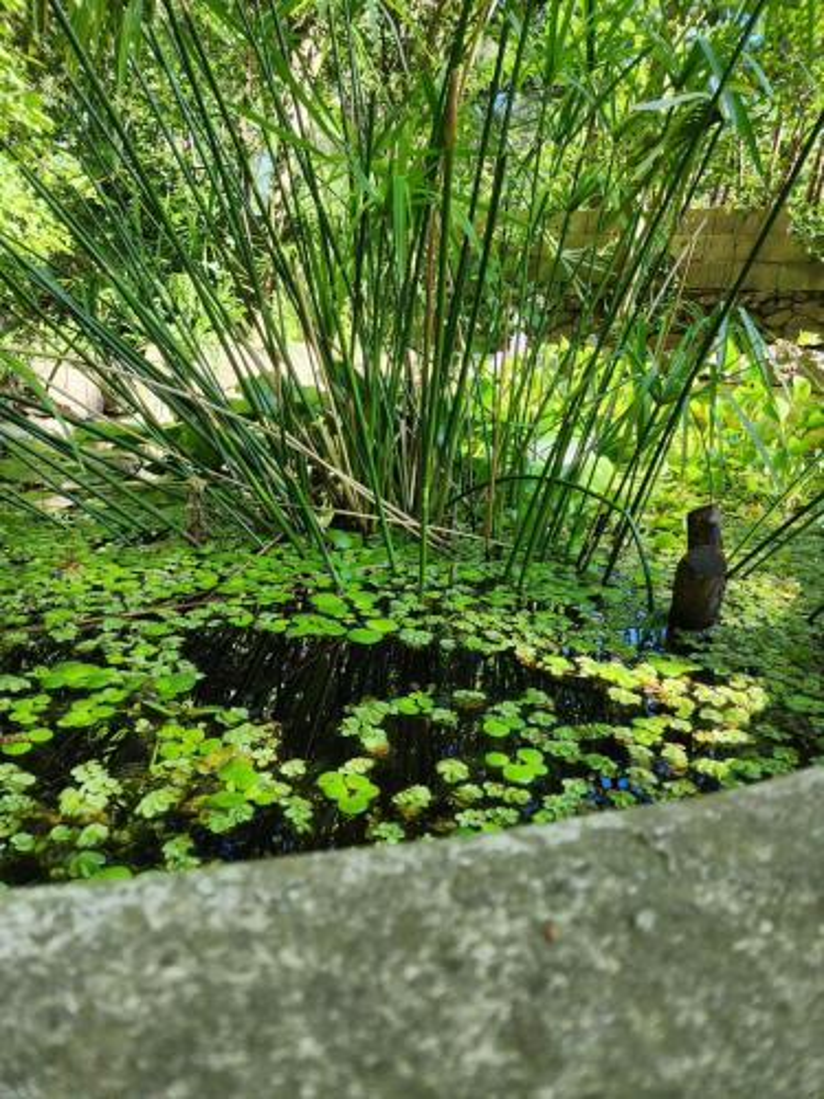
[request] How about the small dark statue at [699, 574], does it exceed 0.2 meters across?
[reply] no
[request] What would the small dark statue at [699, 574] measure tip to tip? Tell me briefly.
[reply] close to 0.17 meters
